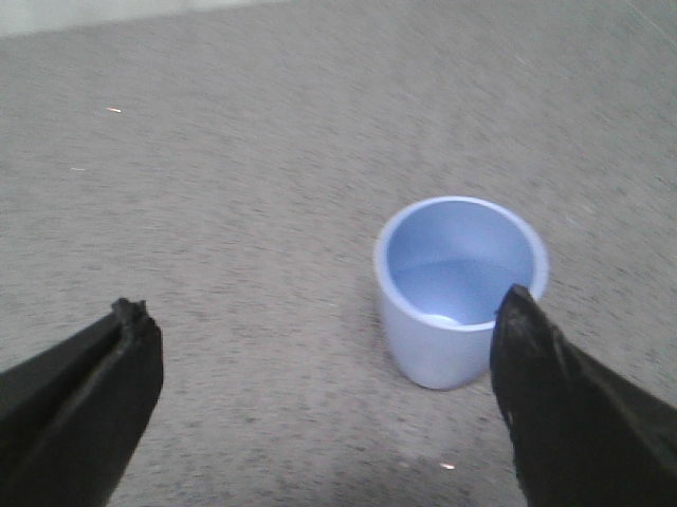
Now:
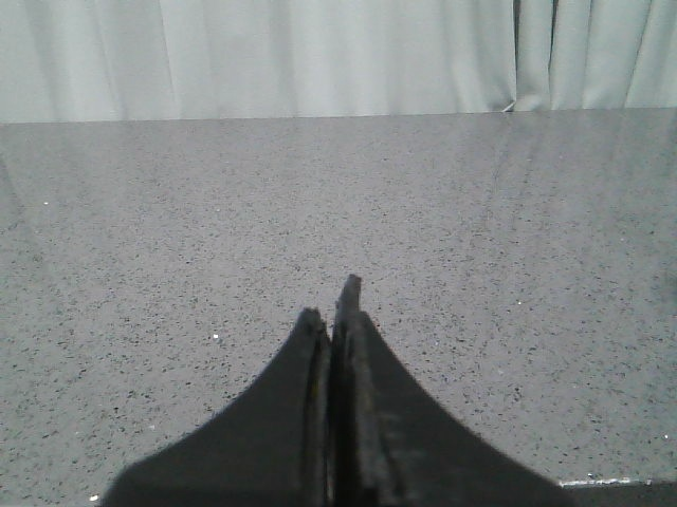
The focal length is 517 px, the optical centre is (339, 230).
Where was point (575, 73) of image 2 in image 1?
out of view
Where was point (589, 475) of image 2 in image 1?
out of view
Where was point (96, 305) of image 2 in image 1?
out of view
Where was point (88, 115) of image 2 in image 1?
out of view
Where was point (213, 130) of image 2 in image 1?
[68, 49]
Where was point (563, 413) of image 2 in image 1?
out of view
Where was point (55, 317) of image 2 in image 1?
out of view
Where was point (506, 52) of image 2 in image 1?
out of view
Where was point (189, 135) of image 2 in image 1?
[38, 64]
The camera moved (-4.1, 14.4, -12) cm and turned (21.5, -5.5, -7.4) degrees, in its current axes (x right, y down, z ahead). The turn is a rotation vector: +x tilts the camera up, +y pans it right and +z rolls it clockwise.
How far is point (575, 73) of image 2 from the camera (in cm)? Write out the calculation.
Same point in image 1: out of view, so can't triangulate
Depth by eye ≈ 80.1 cm
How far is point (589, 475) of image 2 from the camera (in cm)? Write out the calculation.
Same point in image 1: out of view, so can't triangulate
Depth by eye ≈ 26.8 cm
